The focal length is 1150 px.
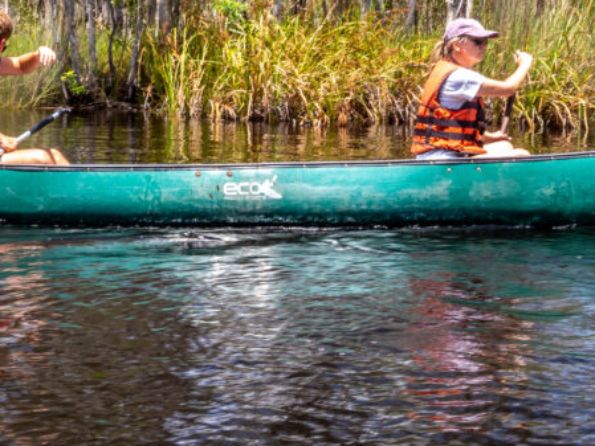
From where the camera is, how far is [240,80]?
15848 mm

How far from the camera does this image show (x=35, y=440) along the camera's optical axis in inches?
149

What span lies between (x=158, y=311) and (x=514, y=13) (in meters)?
9.99

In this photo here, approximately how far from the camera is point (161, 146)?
41.7 ft

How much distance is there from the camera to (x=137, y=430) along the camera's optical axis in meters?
3.86

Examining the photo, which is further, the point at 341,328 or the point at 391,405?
the point at 341,328

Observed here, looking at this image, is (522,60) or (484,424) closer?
(484,424)

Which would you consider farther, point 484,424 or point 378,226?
point 378,226

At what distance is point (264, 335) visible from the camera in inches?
203

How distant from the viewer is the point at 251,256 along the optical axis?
23.3 ft

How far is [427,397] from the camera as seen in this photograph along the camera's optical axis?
424 centimetres

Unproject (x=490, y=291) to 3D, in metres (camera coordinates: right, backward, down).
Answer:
(1.01, -6.05, 0.35)

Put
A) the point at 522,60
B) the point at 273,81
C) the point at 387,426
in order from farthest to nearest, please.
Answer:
the point at 273,81 → the point at 522,60 → the point at 387,426

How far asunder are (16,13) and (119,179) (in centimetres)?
2199

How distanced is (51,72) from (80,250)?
1220 cm

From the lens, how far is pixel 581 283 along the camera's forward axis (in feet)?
20.5

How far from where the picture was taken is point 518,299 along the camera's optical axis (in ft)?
19.2

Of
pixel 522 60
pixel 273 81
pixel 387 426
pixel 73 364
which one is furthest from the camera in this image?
pixel 273 81

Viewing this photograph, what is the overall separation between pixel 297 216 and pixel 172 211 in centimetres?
84

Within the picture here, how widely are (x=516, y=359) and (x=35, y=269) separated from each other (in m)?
3.06

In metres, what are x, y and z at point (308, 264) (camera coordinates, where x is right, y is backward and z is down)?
(0.06, -6.83, 0.24)

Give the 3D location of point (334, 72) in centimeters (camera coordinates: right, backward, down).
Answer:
(50, -1525, -202)

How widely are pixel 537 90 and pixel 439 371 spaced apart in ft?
33.6
